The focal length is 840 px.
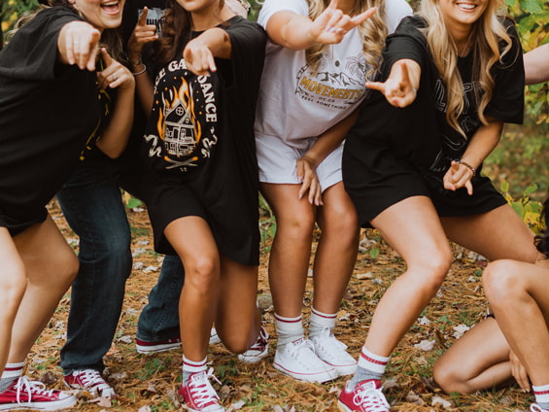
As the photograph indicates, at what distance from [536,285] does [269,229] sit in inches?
133

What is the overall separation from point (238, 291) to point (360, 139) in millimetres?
884

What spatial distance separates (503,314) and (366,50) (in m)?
1.33

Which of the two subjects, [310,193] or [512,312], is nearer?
[512,312]

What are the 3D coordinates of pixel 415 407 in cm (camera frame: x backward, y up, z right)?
(-368, -87, 61)

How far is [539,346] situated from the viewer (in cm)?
327

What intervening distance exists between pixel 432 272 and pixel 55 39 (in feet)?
5.73

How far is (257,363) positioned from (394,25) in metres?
1.78

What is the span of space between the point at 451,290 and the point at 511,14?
5.86 feet

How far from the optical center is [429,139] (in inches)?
146

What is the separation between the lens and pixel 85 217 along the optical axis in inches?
151

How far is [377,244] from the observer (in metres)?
6.32

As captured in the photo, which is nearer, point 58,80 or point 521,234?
point 58,80

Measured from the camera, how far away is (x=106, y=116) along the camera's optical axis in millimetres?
3631

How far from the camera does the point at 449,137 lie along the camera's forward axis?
379cm

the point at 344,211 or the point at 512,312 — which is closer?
the point at 512,312

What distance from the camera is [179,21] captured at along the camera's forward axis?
371 centimetres

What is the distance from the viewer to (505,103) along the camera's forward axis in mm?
3760

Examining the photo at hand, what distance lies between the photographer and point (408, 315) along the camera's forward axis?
11.7ft

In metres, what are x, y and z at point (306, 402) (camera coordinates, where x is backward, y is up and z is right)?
(-3.76, -0.86, 0.14)

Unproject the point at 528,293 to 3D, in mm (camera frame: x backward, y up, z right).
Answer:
(-3279, -347, 997)
